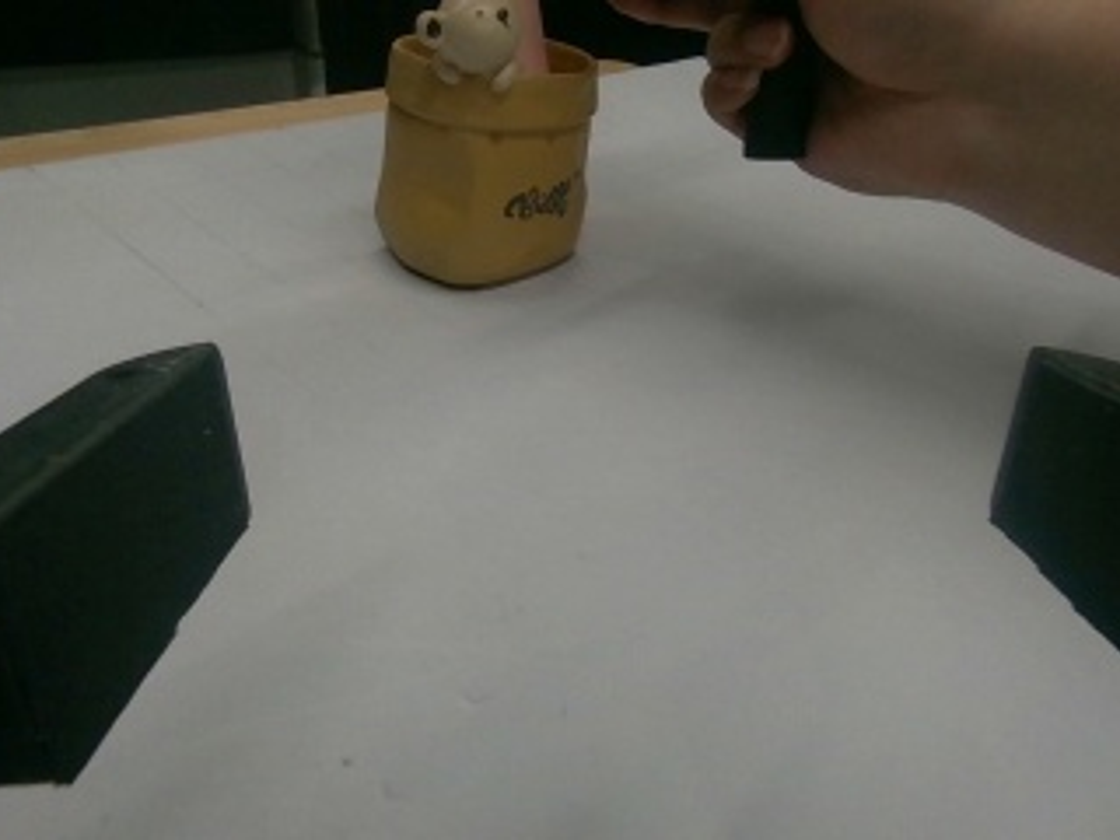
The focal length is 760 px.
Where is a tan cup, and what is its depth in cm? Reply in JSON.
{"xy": [484, 162], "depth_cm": 26.5}
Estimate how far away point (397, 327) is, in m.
0.267
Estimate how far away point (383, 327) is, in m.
0.266
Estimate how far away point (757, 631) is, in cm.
17.9
